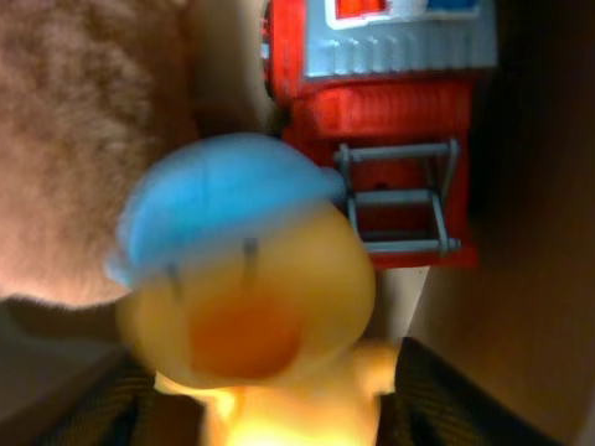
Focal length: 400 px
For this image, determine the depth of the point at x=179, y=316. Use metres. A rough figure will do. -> Approximately 0.08 metres.
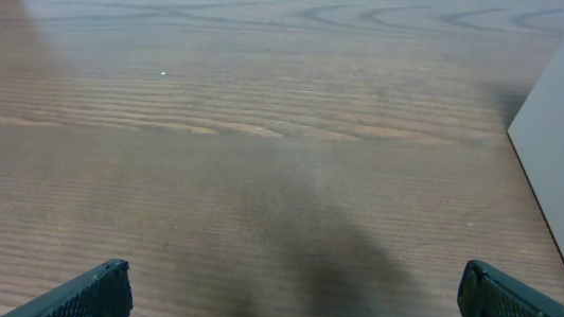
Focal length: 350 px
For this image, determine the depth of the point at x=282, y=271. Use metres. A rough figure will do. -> Approximately 0.23 metres.
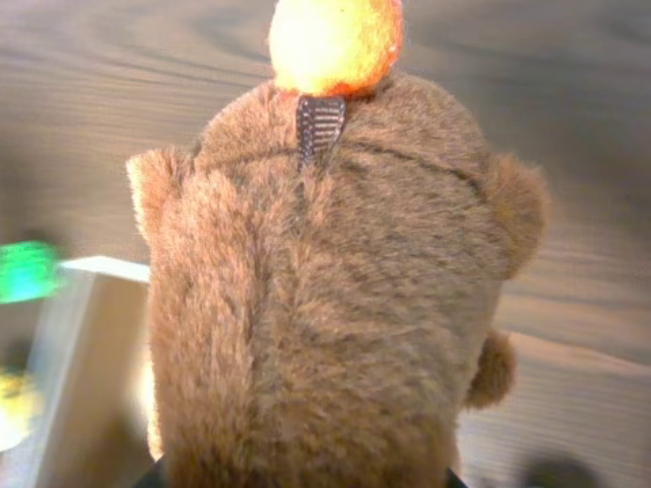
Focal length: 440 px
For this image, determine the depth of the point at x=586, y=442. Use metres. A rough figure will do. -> Approximately 0.31 metres.
